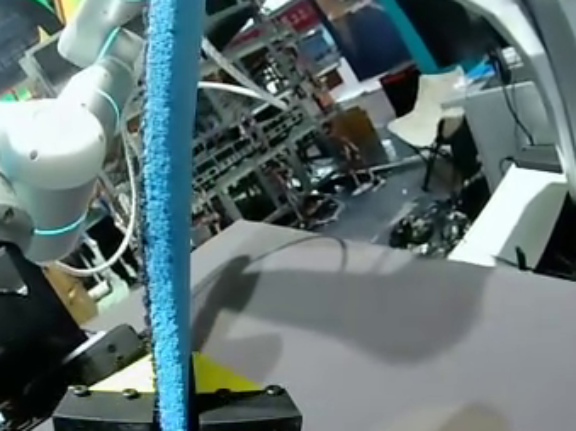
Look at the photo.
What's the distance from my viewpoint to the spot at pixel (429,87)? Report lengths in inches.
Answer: 79.3 inches.
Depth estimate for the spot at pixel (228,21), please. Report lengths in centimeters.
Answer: 234.6 centimeters.
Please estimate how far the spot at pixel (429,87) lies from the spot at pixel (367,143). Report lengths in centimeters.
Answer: 116.5 centimeters.
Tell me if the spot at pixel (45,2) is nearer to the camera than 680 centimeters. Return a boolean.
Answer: True
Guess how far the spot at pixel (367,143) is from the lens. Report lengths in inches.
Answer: 124.3 inches.
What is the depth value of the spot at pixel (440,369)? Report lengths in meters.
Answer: 0.258 meters.
